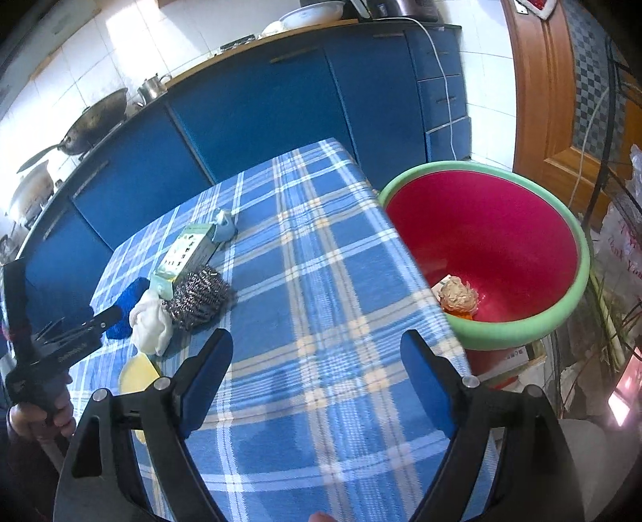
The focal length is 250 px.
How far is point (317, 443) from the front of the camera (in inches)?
4.42

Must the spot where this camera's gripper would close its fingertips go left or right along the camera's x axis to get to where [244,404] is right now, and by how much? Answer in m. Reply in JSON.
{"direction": "left", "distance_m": 0.050}

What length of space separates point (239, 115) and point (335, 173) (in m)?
0.446

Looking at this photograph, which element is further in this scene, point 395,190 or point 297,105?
point 297,105

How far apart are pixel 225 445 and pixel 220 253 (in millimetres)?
197

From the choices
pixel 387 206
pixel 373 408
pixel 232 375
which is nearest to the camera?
pixel 373 408

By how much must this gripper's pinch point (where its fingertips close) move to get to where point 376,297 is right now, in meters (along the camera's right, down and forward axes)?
(0.038, -0.015, 0.033)

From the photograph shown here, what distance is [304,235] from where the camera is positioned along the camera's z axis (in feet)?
0.759

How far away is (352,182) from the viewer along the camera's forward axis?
26.4 centimetres

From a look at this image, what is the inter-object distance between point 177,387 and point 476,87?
1411 millimetres

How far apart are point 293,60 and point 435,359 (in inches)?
29.48

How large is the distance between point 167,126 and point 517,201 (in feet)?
2.412

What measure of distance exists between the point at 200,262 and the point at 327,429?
21.1 cm

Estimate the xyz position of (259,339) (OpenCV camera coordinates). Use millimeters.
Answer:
(-43, 54, 172)

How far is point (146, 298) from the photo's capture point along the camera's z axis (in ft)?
0.680

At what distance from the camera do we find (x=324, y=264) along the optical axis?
0.198 meters

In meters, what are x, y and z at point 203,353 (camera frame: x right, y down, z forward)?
(-0.047, 0.035, 0.088)

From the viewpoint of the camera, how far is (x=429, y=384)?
7.8 centimetres

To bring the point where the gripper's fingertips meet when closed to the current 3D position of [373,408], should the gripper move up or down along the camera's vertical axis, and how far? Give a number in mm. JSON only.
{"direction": "down", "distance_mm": 42}

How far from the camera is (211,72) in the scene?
0.431 meters

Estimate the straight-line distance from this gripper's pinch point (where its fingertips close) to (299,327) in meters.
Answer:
0.042

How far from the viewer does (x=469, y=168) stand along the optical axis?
26.6 centimetres

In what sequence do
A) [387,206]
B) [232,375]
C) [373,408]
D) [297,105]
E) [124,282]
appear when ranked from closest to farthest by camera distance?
[373,408], [232,375], [387,206], [124,282], [297,105]

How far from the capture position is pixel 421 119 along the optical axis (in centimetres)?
83.0

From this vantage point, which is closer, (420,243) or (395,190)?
(395,190)

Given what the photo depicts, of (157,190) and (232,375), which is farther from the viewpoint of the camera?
(157,190)

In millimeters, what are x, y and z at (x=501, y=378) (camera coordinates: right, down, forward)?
(296, 182, 285)
